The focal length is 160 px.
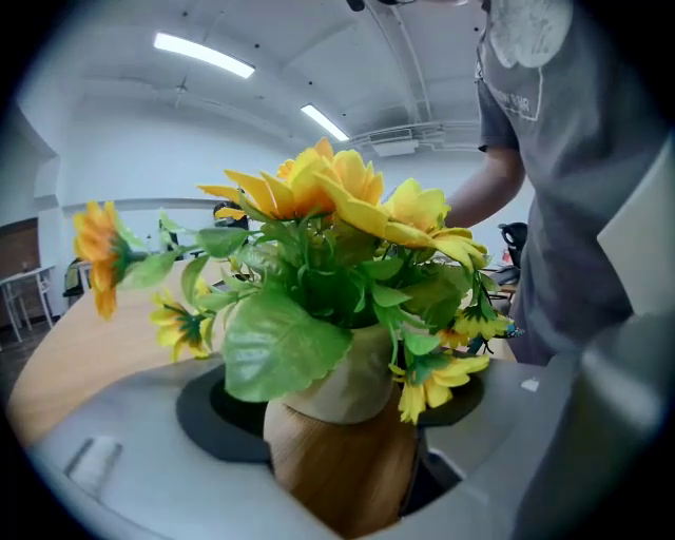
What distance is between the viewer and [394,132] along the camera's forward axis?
2.599m

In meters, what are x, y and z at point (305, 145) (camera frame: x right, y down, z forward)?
(-0.800, -3.031, 3.364)

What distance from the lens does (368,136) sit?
2929 millimetres

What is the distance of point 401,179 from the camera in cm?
352.6

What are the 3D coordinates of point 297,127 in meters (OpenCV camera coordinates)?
(-0.895, -3.163, 2.867)

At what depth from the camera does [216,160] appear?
2.111 meters

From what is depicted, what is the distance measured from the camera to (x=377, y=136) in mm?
2811

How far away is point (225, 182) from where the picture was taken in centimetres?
236.6

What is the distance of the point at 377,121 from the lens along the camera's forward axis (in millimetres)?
2795

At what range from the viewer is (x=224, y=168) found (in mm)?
2263

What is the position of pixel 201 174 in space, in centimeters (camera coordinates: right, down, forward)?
(-229.5, -155.7, 198.0)

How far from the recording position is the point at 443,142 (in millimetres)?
2481
